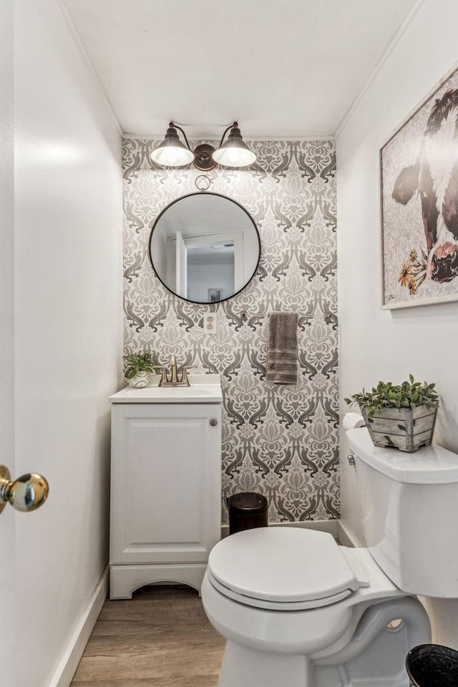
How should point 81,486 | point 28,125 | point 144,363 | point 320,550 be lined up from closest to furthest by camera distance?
point 28,125 < point 320,550 < point 81,486 < point 144,363

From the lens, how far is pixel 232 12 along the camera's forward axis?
1.46 m

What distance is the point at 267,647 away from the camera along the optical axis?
1103mm

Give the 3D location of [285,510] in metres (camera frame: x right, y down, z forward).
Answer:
(0.32, 0.94, 2.35)

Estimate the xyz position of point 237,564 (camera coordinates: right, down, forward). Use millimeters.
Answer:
(27, 675, 1271)

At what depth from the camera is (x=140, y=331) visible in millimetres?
2320

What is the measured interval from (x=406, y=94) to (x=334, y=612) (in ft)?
5.64

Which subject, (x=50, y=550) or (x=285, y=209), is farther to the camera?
(x=285, y=209)

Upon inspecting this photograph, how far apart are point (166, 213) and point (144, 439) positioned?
1.25m

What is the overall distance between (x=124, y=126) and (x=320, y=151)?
3.58 ft

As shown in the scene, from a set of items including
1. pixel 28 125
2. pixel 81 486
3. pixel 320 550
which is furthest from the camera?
pixel 81 486

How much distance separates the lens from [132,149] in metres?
2.32

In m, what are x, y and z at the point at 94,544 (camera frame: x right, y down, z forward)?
(-0.57, 0.86, 1.78)

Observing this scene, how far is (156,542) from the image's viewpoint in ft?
6.16

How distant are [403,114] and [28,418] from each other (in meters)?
1.62

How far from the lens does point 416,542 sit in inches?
42.9

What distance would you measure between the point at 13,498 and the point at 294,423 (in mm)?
1894

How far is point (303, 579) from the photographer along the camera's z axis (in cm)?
119

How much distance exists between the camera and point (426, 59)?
4.49 ft

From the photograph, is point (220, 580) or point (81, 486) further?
point (81, 486)

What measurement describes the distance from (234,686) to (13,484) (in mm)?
1027

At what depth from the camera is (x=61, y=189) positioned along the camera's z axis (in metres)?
1.37
